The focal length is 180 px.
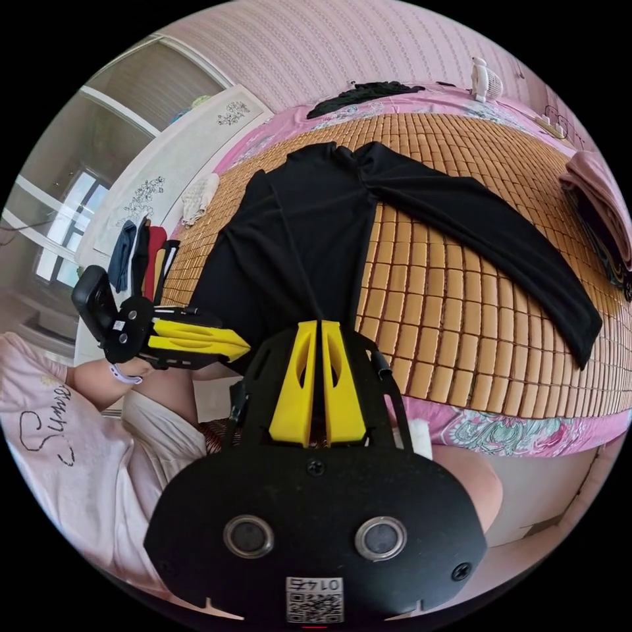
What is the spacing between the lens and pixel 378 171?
310 millimetres

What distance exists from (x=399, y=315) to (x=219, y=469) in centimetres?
24.6

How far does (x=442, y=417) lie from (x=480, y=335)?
0.115m

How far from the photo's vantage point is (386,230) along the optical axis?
0.916 ft

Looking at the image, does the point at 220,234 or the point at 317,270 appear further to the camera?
the point at 220,234

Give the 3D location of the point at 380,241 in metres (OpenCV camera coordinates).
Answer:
(0.105, -0.133, 0.279)

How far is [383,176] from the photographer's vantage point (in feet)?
0.988

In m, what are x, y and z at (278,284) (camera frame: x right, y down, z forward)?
(-0.072, -0.071, 0.334)

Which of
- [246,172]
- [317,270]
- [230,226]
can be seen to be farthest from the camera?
[246,172]

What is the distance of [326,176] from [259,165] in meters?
0.511

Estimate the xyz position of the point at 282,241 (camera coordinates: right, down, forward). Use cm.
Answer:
(-7.1, -16.8, 35.9)

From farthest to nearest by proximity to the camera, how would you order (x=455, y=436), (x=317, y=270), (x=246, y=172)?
(x=246, y=172)
(x=317, y=270)
(x=455, y=436)

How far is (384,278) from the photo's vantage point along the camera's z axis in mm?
259

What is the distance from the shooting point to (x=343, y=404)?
6.7 cm

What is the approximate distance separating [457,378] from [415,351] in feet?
0.210

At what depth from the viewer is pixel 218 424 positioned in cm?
44.8

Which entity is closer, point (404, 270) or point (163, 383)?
point (404, 270)

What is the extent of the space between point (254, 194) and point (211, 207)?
445mm

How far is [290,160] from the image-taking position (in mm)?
470

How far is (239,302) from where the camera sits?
0.375 meters

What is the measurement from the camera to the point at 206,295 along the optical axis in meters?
0.443

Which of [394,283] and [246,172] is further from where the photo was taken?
[246,172]

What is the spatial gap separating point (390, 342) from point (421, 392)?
0.247ft
